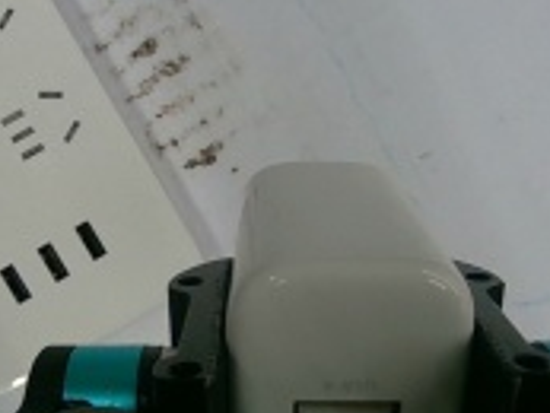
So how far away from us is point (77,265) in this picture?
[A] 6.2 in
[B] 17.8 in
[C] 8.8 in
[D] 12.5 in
C
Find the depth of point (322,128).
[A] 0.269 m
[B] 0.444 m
A
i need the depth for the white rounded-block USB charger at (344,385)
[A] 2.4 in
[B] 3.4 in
B
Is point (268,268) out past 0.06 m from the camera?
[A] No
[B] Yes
B
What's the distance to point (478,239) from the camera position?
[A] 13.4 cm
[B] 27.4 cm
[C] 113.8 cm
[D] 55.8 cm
B
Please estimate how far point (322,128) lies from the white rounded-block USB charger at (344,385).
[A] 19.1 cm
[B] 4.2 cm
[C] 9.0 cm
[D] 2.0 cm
A
